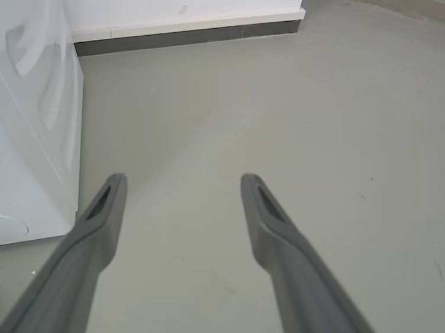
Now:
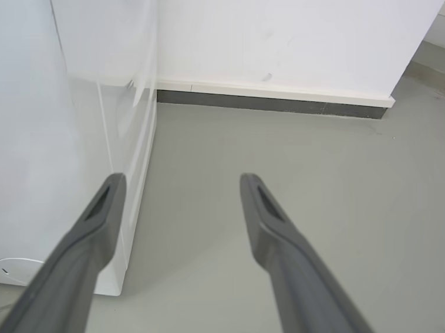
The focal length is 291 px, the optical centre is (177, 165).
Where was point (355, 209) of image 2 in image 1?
[279, 116]
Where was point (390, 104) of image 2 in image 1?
[302, 15]
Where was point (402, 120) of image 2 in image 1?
[316, 30]
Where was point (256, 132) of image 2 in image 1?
[183, 66]
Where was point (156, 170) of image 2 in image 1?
[91, 121]
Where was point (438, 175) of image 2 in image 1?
[350, 73]
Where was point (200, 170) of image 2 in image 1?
[134, 112]
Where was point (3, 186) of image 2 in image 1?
out of view
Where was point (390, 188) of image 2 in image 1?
[309, 92]
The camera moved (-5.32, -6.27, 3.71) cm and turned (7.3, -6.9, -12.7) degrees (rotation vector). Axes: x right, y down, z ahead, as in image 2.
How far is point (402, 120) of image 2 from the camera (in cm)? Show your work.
Same point in image 1: (316, 30)
Lens distortion: too large to triangulate
Depth ~ 86.9 cm
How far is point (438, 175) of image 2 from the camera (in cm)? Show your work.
Same point in image 1: (350, 73)
Lens distortion: too large to triangulate
Depth ~ 70.8 cm
